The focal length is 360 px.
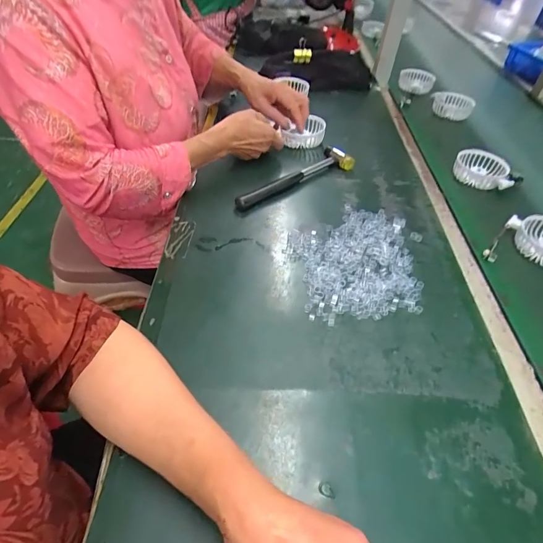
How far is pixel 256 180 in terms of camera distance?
58.2cm

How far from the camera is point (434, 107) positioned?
0.809 meters

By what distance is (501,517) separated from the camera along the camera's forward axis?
0.992 ft

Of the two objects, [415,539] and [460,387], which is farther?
[460,387]

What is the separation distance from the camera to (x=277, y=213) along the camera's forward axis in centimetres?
55.5

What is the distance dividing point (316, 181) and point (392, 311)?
0.284m

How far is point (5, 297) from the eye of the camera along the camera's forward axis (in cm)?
26.2

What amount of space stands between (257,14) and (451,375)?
131.3cm

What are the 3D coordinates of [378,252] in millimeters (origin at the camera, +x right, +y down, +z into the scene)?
(148, -27, 497)

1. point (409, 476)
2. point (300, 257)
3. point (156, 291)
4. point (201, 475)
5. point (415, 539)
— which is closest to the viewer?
point (201, 475)

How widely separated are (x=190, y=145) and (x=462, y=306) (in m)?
0.445

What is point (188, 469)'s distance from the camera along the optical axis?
0.851 ft

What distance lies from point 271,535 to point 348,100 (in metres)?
0.853

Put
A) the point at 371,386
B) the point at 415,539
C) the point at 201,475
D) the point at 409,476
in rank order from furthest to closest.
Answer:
the point at 371,386
the point at 409,476
the point at 415,539
the point at 201,475

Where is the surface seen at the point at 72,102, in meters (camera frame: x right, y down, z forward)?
(-0.240, -0.204, 0.432)

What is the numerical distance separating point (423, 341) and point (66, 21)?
21.53 inches

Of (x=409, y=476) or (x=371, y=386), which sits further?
(x=371, y=386)

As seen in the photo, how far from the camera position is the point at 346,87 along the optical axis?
2.752 ft

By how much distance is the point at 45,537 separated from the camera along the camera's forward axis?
0.789 ft

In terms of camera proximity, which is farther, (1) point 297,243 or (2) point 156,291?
(1) point 297,243

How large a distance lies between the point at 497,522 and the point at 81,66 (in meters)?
0.637

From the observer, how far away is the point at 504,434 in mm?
347

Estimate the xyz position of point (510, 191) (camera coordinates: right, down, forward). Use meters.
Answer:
(0.410, -0.137, 0.612)
